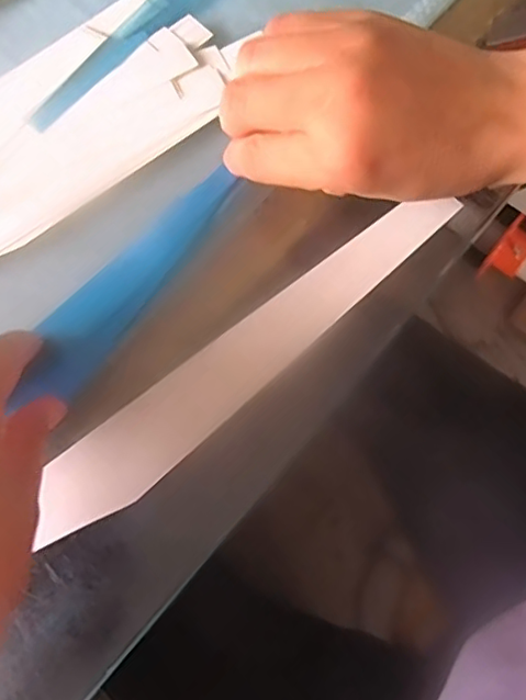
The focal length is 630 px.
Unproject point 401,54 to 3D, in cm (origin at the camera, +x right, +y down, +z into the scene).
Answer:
(5.4, -11.5, 23.7)

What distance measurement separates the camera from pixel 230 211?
0.999 feet

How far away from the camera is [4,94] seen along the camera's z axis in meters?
0.33

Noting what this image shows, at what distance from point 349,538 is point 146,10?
0.85m

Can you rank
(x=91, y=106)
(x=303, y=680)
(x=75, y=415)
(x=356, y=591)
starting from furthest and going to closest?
(x=356, y=591), (x=303, y=680), (x=91, y=106), (x=75, y=415)

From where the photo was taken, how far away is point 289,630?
0.55 metres

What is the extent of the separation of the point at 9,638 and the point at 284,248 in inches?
7.90

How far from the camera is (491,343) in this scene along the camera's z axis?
3.535ft

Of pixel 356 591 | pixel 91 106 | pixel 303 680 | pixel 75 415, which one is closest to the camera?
pixel 75 415

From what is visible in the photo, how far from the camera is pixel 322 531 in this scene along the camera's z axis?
1.02 meters

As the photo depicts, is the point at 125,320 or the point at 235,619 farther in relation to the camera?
the point at 235,619

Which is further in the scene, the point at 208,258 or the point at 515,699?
the point at 515,699

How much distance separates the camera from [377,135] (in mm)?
230

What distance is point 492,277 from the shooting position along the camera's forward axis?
1065 millimetres

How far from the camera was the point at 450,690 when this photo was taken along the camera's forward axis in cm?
41.3

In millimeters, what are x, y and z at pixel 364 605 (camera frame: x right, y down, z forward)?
(158, 395, 995)

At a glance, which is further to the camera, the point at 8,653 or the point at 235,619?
the point at 235,619

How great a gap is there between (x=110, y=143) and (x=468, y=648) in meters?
0.39

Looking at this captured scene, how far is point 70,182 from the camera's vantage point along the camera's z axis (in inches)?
12.39

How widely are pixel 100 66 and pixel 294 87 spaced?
0.15 m

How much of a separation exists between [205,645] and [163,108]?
42.1cm

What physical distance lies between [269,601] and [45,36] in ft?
1.53

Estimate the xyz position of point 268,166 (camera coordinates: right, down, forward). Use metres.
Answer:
(0.002, -0.076, 0.257)
